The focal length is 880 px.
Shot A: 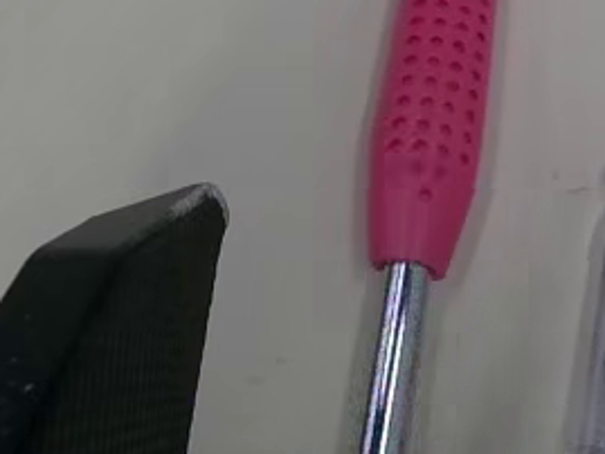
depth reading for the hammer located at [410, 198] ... 165 millimetres
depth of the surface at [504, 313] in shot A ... 170 millimetres
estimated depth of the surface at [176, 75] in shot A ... 185 millimetres
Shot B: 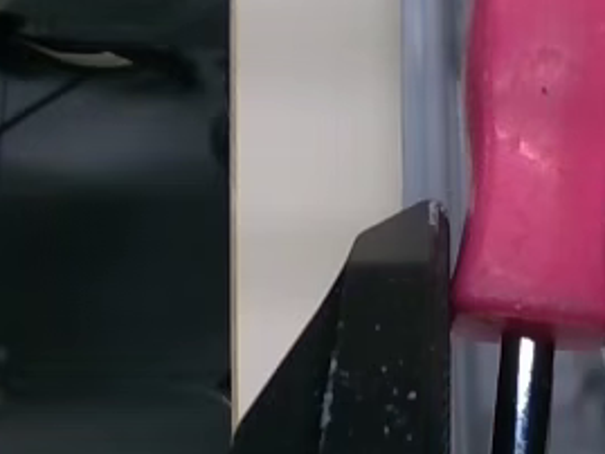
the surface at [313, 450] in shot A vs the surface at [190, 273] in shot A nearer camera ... the surface at [190, 273] in shot A
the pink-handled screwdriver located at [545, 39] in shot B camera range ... 92 millimetres
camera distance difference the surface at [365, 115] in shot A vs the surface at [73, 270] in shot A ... 107 millimetres
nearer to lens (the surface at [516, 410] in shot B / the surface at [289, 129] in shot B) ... the surface at [516, 410] in shot B
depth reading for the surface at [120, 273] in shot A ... 76 millimetres
